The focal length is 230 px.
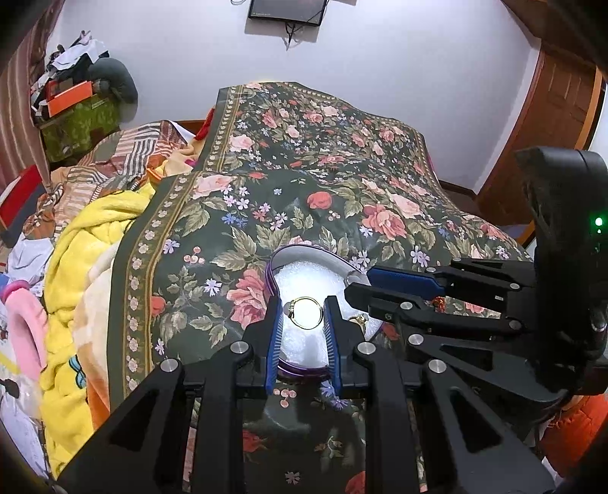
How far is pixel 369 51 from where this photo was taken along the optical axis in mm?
1001

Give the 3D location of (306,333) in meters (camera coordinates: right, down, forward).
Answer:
(0.001, 0.058, 0.147)

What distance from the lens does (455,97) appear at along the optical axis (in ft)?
3.966

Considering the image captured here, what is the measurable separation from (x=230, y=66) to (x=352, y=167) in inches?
47.03

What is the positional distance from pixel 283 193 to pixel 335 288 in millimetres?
133

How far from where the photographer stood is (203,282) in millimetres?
172

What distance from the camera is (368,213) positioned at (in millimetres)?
253

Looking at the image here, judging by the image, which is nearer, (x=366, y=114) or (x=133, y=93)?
(x=366, y=114)

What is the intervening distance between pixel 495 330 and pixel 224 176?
29.2 centimetres

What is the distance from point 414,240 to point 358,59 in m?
1.386

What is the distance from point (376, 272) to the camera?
0.526ft

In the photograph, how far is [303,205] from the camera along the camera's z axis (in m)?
0.250

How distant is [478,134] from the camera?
143.7 cm

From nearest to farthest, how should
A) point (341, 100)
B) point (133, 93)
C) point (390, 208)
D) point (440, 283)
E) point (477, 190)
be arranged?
1. point (440, 283)
2. point (390, 208)
3. point (341, 100)
4. point (133, 93)
5. point (477, 190)

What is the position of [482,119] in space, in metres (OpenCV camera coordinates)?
(1.499, -1.057, 1.321)

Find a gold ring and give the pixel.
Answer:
(306, 312)

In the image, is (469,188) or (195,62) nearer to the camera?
(195,62)

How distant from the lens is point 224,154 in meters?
0.415
